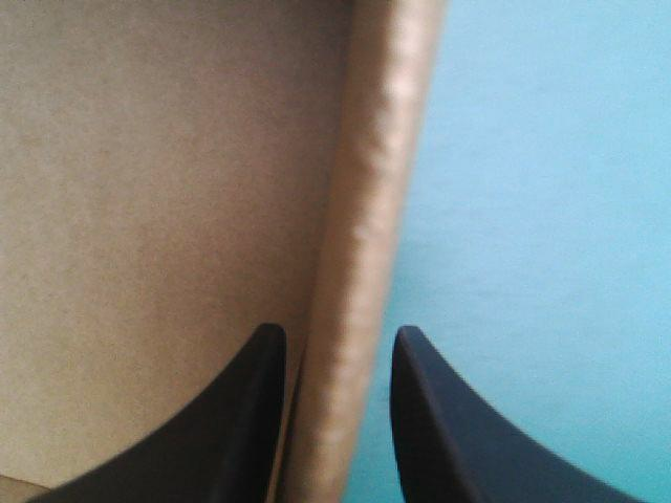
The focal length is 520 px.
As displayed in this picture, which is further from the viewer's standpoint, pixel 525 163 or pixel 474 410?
pixel 525 163

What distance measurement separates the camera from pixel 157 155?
0.628 ft

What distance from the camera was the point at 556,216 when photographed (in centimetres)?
20.3

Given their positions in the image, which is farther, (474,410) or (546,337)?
(546,337)

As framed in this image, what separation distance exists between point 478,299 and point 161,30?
156mm

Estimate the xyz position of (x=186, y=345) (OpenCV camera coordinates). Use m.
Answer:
(-0.056, 0.045, 0.197)

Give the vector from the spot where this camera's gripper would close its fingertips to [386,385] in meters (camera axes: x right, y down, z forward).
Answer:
(0.019, 0.031, 0.084)

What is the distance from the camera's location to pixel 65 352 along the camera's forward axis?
0.196 metres

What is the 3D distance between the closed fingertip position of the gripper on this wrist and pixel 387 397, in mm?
94

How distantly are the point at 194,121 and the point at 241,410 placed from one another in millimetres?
133

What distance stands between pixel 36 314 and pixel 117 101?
0.085 meters

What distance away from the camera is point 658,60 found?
198 millimetres

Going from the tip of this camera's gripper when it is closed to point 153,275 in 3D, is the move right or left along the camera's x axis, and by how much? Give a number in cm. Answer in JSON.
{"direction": "left", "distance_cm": 6.9}

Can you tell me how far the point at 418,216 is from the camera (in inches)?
7.92

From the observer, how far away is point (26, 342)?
0.638 ft

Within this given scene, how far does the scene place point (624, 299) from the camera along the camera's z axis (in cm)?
20.7

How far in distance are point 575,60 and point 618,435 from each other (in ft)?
0.494

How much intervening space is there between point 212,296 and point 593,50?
6.72 inches

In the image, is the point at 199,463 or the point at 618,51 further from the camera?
the point at 618,51

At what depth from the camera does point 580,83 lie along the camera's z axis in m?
0.198

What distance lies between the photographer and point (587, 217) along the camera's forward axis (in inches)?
8.01

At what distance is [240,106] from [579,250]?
142 millimetres

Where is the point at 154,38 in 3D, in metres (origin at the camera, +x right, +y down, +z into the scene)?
(-0.065, -0.068, 0.188)

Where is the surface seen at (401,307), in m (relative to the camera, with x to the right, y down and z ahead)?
(0.026, 0.032, 0.204)

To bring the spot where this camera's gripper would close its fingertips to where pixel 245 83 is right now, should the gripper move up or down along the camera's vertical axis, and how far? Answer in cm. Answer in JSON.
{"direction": "up", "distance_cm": 8.5}
